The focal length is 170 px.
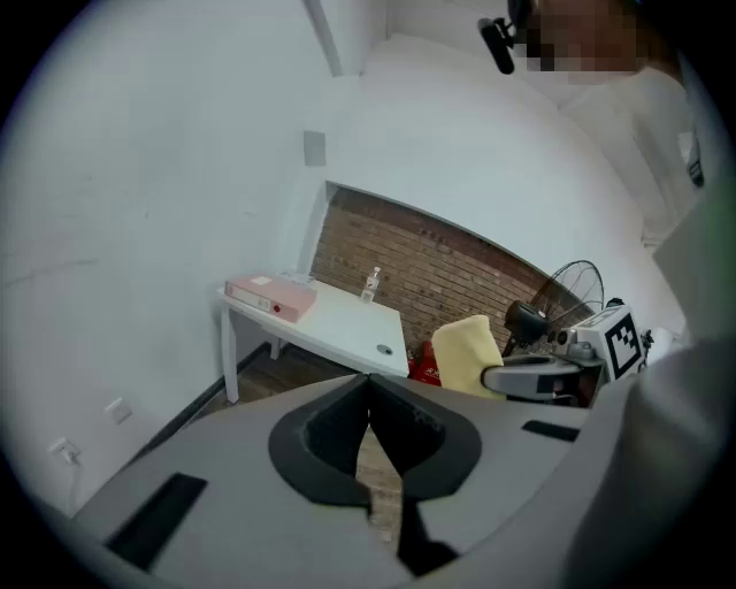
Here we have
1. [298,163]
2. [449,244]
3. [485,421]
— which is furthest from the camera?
[449,244]

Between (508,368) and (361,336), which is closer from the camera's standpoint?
(508,368)

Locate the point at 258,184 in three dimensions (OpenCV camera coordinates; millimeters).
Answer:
(-526, -532, 691)

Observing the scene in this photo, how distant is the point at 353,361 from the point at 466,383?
1.498 ft

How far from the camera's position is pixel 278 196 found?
876 mm

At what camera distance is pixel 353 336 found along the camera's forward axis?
26.21 inches

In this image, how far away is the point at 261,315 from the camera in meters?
0.583

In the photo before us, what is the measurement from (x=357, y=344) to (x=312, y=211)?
2.955ft

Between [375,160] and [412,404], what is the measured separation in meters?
1.279

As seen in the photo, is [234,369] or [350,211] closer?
[234,369]

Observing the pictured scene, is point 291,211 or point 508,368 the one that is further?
point 291,211

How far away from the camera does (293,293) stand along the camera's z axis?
0.688m

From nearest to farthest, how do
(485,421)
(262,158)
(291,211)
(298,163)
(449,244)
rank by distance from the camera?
(485,421), (262,158), (298,163), (291,211), (449,244)

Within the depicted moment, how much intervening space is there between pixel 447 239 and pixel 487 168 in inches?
22.90

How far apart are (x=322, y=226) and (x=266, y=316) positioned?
0.898 meters

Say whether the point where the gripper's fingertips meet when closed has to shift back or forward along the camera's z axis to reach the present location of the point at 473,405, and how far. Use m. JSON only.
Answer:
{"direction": "back", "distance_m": 0.052}

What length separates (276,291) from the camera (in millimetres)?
645

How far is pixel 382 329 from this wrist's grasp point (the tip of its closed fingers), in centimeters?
71.2

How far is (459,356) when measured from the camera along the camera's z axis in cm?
18.0

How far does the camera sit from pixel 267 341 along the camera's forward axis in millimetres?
1383

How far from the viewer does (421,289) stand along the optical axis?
50.77 inches

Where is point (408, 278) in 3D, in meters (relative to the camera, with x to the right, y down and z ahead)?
(0.325, -0.104, 1.281)

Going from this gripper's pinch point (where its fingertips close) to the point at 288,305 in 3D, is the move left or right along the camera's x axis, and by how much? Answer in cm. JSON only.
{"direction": "left", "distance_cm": 28.2}

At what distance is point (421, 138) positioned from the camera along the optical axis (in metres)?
0.888

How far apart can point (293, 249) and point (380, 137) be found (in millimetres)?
952

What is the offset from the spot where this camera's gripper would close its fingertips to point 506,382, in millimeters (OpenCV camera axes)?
(137, 39, 28)

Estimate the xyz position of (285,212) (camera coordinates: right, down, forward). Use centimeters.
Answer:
(-51.4, -52.0, 100.4)
